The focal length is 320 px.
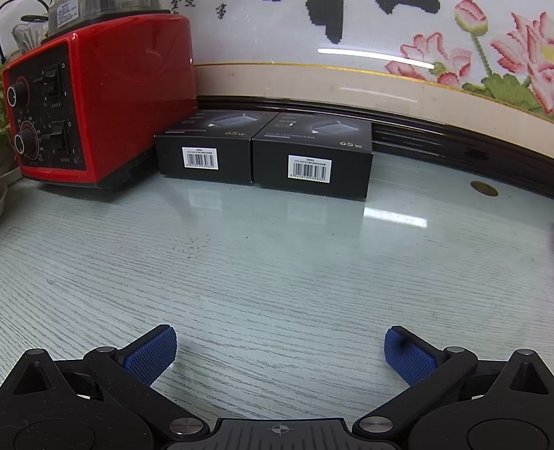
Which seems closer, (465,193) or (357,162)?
(357,162)

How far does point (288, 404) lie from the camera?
0.420 ft

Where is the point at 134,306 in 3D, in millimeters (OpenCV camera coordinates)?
(-86, 47, 175)

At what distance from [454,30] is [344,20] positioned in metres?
0.13

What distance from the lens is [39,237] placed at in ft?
0.77

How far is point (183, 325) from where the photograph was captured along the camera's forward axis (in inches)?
6.50

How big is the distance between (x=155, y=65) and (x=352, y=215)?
9.52 inches

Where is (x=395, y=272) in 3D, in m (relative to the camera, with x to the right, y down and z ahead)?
(0.077, 0.030, 0.199)

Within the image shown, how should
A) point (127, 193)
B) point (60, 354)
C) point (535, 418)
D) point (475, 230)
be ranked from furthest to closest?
1. point (127, 193)
2. point (475, 230)
3. point (60, 354)
4. point (535, 418)

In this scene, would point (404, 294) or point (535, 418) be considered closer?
point (535, 418)

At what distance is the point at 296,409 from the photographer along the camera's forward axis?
126 mm

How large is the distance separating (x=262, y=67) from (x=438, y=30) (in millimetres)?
227

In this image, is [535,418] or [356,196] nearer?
[535,418]

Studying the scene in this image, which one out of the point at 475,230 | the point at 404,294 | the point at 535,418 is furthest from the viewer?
the point at 475,230

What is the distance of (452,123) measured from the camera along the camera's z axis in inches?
13.08

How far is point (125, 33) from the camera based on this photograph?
0.23 meters

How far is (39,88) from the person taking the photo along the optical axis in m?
0.22

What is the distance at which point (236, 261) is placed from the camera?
209 millimetres

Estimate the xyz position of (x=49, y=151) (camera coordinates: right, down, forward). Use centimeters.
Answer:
(-22.5, -7.8, 25.6)

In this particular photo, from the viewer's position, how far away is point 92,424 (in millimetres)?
49

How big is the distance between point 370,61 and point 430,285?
0.924 ft

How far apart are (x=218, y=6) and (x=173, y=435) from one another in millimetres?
478

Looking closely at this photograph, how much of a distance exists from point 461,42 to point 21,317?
500 mm
